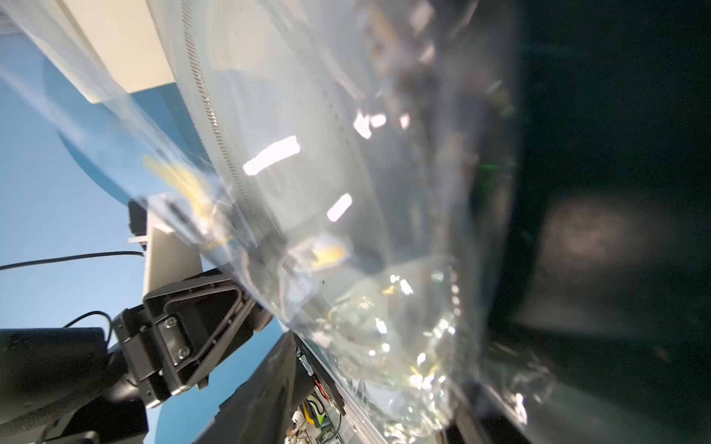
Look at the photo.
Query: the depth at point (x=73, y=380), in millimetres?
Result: 179 millimetres.
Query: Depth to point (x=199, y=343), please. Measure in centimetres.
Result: Close to 18.1 centimetres.
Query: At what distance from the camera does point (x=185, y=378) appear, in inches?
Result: Estimated at 6.8 inches.
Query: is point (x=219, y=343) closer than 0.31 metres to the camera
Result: yes
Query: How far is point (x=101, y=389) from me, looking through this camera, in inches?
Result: It's about 7.6 inches away.
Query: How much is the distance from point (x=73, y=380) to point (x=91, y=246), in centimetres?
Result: Estimated: 55.0 centimetres.
